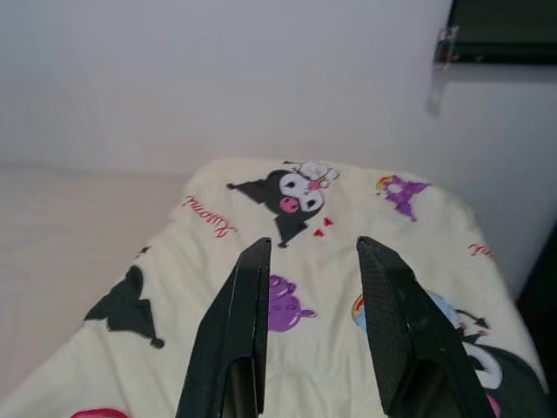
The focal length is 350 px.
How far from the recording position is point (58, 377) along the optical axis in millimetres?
417

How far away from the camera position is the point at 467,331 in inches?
20.10

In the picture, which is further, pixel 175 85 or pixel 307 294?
pixel 175 85

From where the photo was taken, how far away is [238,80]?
0.847 metres

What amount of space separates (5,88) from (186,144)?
492 millimetres

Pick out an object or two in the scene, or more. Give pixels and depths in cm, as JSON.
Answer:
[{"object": "quilt", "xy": [348, 205], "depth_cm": 76.7}]

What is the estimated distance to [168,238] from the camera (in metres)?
0.665

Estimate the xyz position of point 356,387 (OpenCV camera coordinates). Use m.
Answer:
(0.096, 0.226, 0.438)

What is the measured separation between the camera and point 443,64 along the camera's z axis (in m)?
0.788

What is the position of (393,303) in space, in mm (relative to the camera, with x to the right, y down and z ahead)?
(26, 22, 79)

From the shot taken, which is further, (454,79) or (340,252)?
(454,79)

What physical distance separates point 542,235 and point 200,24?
103.8 cm

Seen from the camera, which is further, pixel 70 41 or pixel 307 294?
pixel 70 41

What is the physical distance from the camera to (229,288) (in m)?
0.082

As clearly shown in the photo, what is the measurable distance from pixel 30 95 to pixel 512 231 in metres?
1.340

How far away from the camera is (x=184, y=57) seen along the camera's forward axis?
837 mm

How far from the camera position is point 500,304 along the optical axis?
554 millimetres
